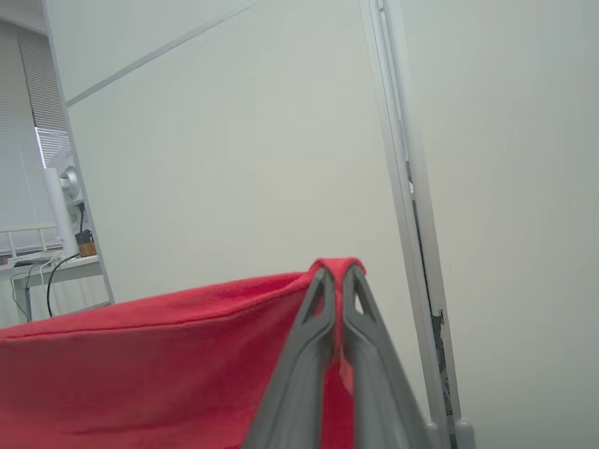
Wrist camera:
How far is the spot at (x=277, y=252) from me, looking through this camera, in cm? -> Its depth is about 73.0 centimeters.
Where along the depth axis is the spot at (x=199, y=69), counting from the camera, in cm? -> It's 67.6 centimeters away.
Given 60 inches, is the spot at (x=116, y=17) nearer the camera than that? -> yes
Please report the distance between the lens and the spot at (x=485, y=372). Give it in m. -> Close to 0.576 meters.
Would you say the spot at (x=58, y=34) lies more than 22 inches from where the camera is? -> yes
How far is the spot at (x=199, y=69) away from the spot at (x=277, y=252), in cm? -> It's about 41.4 centimeters.
